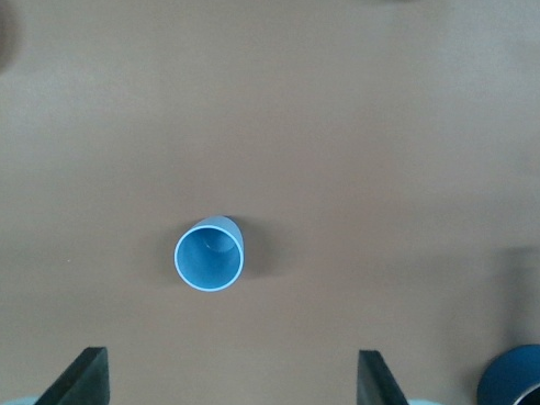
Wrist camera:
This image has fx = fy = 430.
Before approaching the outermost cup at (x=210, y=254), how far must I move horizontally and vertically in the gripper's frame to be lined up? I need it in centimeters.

6.0 centimeters to the left, then 5.4 centimeters down

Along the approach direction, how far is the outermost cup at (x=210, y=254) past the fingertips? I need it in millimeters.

Approx. 413 millimeters

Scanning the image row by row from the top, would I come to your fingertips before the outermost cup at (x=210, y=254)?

No

